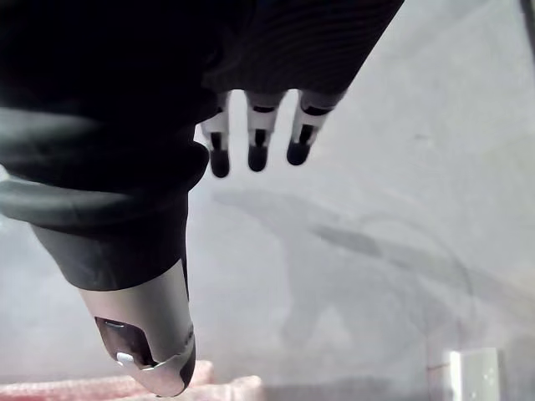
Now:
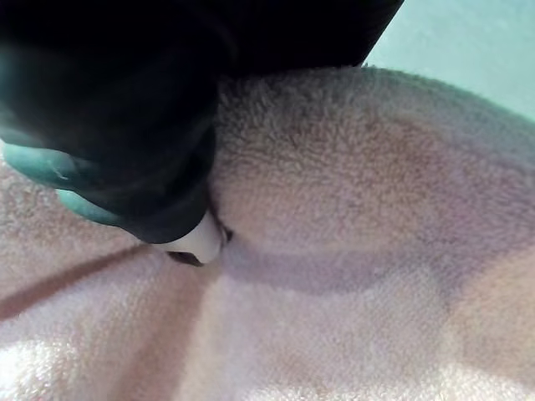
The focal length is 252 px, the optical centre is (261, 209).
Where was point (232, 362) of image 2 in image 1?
out of view
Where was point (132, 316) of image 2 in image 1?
out of view
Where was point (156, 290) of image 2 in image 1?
out of view
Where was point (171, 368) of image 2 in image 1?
out of view
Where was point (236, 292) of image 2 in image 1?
out of view
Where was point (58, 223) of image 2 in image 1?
out of view
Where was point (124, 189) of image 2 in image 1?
on the gripper
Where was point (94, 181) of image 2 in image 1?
on the gripper
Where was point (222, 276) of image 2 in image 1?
out of view
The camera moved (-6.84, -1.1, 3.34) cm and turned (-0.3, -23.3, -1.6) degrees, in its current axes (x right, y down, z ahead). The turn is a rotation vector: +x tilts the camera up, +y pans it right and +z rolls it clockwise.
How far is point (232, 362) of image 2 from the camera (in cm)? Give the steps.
In image 1: out of view, so can't triangulate
Depth ~ 10.5 cm
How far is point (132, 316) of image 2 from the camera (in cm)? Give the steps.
In image 1: out of view, so can't triangulate
Depth ~ 9.1 cm
